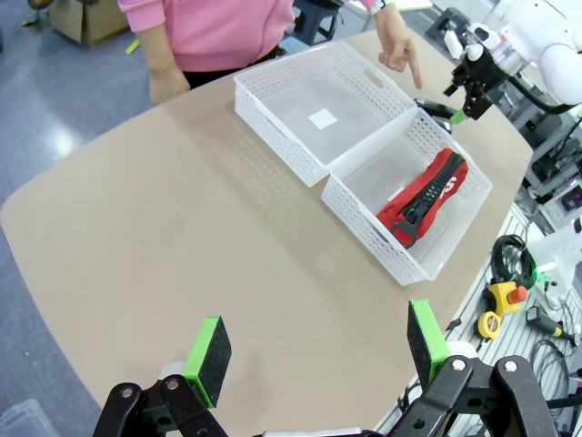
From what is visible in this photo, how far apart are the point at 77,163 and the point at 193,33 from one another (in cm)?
35.2

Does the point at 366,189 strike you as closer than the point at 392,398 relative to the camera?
No

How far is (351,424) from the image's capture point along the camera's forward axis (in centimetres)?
38.3

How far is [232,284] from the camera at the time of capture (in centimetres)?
42.4

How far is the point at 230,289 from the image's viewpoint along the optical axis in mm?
421

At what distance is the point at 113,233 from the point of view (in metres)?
0.404

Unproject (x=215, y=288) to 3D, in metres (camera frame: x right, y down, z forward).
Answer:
(-0.100, 0.083, 0.416)

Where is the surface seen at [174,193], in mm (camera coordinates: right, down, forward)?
(-170, -44, 454)

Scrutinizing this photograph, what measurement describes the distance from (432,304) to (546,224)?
2460mm

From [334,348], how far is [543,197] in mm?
2701

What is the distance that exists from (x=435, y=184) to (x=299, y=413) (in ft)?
1.241

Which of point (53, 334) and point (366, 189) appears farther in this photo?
point (366, 189)

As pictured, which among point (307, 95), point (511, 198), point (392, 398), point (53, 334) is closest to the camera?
point (53, 334)

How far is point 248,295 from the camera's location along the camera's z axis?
425 mm

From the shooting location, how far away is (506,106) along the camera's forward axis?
2.210 meters

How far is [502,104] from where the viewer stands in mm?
2189

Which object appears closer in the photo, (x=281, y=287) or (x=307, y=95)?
(x=281, y=287)

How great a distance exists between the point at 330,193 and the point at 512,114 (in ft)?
8.319

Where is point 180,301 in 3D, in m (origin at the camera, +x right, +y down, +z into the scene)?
(-0.141, 0.099, 0.396)

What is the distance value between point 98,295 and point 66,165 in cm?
21.5

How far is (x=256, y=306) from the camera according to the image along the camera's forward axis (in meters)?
0.421

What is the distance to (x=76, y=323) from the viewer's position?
0.342m

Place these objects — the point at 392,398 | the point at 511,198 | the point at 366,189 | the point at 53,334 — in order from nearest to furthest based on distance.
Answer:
the point at 53,334, the point at 392,398, the point at 366,189, the point at 511,198
